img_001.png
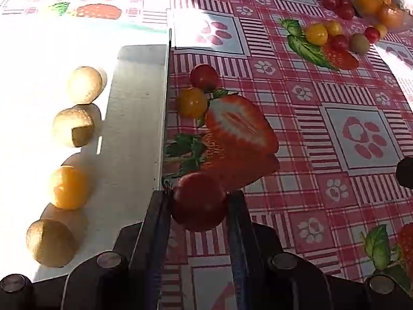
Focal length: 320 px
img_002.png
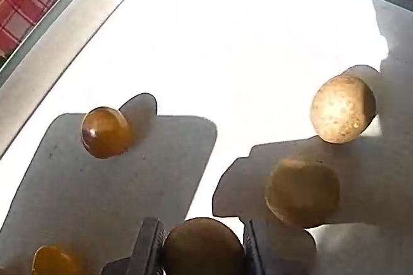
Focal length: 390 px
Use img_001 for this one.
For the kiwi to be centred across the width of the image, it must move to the right.
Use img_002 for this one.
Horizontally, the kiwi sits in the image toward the right.
